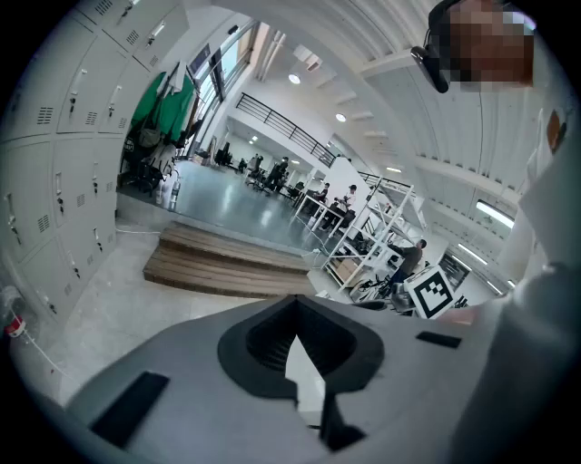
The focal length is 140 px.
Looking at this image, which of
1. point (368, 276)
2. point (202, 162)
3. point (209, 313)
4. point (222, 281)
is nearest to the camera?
point (209, 313)

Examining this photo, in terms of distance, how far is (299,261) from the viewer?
1.992 metres

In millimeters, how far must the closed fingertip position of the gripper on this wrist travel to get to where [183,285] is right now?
1258

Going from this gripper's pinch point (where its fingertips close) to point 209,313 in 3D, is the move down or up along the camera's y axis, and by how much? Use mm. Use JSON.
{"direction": "down", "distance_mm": 594}

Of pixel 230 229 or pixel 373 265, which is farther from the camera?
pixel 373 265

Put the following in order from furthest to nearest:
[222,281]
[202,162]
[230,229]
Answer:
[202,162], [230,229], [222,281]

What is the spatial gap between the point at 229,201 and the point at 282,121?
5965 millimetres

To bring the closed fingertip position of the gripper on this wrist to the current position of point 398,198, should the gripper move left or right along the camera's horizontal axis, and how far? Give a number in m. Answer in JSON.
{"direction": "right", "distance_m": 1.810}

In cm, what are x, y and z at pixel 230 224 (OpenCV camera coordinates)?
(-80.7, -8.6, 168.8)

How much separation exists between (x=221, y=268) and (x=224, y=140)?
6439mm

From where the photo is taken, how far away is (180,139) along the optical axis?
137.2 cm

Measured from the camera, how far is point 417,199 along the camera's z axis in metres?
3.824

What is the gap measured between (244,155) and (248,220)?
5.223 metres

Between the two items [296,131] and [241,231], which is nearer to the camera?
[241,231]

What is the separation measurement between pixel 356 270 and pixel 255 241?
1.569 meters

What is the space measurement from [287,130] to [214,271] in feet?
23.997

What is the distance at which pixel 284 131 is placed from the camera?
5988mm

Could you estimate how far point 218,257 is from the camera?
128.8 cm

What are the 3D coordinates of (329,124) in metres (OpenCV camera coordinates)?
(2.047, -5.938, 6.369)

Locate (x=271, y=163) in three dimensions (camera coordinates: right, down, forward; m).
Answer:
(-1.009, -3.349, 6.351)

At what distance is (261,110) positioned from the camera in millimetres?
5156

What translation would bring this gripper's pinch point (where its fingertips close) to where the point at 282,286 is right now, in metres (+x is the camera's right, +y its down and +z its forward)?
(-0.116, 0.585, 1.378)

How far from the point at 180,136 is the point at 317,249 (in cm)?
273.3

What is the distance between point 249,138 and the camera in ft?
18.210

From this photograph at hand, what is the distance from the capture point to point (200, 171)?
3.243 m

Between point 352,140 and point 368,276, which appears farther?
point 352,140

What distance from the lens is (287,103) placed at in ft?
17.490
